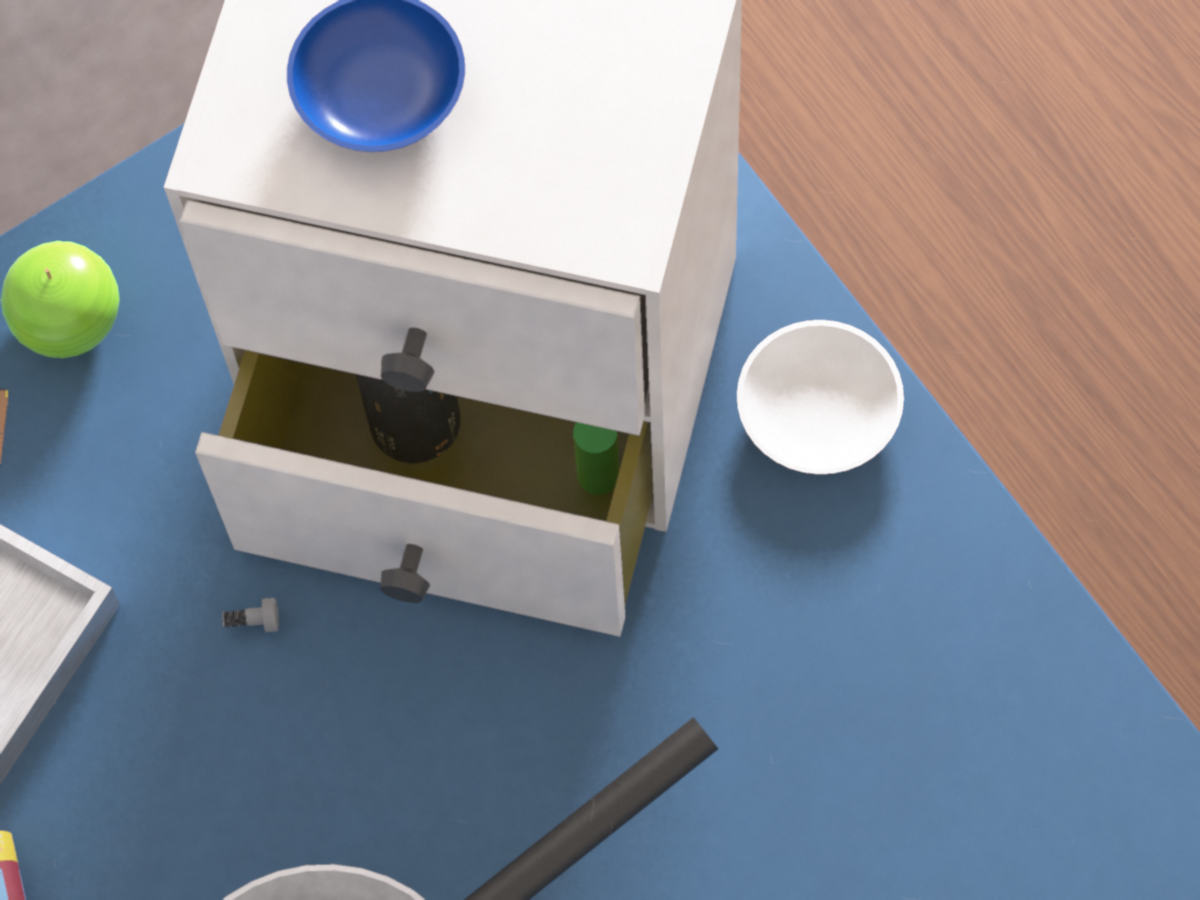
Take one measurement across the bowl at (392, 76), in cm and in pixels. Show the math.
Physical span ~ 8.7 cm
Edges: (286, 76), (464, 76)
Apparent span = 464 - 286 = 178 px
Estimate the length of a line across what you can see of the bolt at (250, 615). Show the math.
Physical span ~ 3.2 cm
Edges: (222, 615), (277, 615)
Apparent span = 277 - 222 = 55 px
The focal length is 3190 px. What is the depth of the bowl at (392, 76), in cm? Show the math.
Depth = focal length * physical span / apparent span = 3190 * 8.7 / 178 = 155.9 cm
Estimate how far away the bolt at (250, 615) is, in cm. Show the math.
Depth = focal length * physical span / apparent span = 3190 * 3.2 / 55 = 185.6 cm
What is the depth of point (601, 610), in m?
1.767
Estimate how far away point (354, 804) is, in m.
1.780
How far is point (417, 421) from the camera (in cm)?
178.0
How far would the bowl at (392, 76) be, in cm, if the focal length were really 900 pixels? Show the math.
Depth = focal length * physical span / apparent span = 900 * 8.7 / 178 = 44.0 cm
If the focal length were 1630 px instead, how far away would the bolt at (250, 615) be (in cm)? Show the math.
Depth = focal length * physical span / apparent span = 1630 * 3.2 / 55 = 94.8 cm
